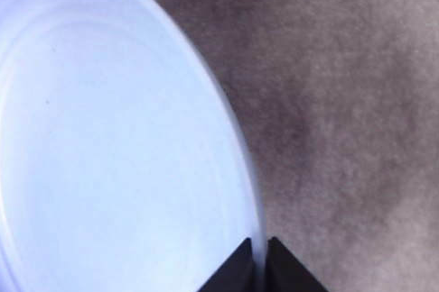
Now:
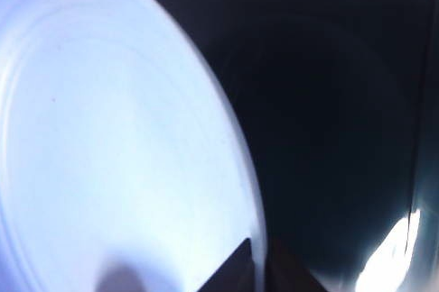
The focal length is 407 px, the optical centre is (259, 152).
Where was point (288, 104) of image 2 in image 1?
out of view
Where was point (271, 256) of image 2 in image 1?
on the gripper
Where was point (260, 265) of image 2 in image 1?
on the gripper
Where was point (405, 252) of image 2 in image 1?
out of view
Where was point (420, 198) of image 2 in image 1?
out of view
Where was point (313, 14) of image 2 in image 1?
out of view
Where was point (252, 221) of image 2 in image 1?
moved
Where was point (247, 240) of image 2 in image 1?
on the gripper
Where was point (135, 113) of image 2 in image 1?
out of view
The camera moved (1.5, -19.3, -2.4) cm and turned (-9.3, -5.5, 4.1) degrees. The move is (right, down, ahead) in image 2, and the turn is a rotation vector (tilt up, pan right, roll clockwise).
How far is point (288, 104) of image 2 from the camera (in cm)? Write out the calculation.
In image 1: out of view, so can't triangulate
Depth: about 18.2 cm
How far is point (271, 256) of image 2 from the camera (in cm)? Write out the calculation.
In image 1: it moves with the camera, so can't triangulate
Depth: about 10.9 cm
